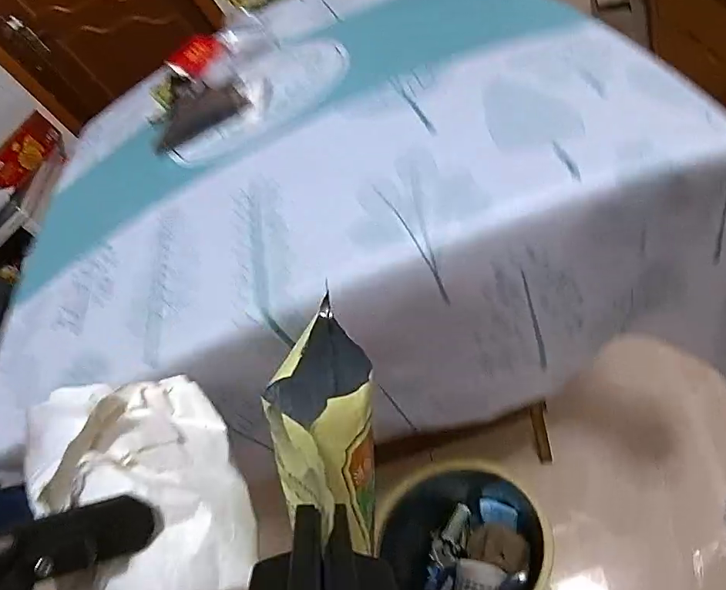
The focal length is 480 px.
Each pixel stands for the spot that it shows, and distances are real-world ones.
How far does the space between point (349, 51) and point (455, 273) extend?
0.293 metres

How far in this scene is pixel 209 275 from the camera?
0.965 feet

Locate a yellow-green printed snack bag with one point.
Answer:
(329, 419)

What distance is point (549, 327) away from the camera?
29.0 centimetres

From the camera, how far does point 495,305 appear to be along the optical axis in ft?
0.866

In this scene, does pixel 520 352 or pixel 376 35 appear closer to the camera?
pixel 520 352

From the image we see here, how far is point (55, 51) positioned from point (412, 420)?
2.444 m

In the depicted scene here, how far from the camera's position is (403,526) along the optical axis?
0.607 metres

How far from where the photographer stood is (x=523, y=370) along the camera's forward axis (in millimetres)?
324

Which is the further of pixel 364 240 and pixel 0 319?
pixel 0 319

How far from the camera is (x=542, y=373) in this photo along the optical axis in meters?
0.333

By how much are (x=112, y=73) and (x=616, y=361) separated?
239.1 centimetres

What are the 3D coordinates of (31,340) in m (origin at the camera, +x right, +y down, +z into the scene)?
(-0.315, 0.028, 0.371)

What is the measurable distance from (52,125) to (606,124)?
239.1 centimetres

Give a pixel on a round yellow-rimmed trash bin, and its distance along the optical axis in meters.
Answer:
(471,558), 0.635 meters

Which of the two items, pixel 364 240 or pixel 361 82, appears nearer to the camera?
pixel 364 240

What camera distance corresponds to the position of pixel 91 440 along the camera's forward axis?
13.2cm

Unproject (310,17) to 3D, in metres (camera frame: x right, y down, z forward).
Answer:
(-0.056, -0.368, 0.538)

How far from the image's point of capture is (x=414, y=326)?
0.268m
